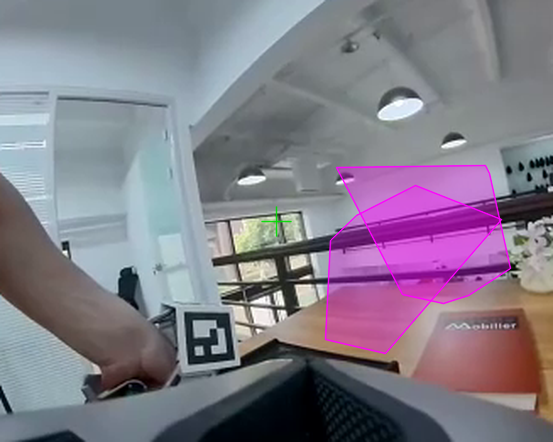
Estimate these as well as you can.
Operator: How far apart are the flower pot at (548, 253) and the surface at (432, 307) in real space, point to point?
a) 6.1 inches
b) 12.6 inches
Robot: b)
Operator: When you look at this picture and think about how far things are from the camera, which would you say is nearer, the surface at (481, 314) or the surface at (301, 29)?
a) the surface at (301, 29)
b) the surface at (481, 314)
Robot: b)
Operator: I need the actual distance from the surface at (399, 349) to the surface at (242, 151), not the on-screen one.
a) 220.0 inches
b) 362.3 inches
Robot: a)
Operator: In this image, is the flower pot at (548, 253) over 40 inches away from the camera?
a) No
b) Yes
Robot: a)
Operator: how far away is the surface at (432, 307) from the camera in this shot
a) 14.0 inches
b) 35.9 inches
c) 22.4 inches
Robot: c)
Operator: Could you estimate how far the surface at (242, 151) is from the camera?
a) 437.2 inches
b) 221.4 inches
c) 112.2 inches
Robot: b)
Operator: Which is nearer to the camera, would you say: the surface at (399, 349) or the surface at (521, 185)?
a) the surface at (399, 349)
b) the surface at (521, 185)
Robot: a)
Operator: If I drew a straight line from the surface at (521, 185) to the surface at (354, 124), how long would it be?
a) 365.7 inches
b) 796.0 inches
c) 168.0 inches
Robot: c)
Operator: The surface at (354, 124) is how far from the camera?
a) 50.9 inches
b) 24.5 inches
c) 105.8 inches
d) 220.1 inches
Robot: d)
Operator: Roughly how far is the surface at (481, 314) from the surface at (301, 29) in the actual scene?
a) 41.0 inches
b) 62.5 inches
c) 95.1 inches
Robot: b)
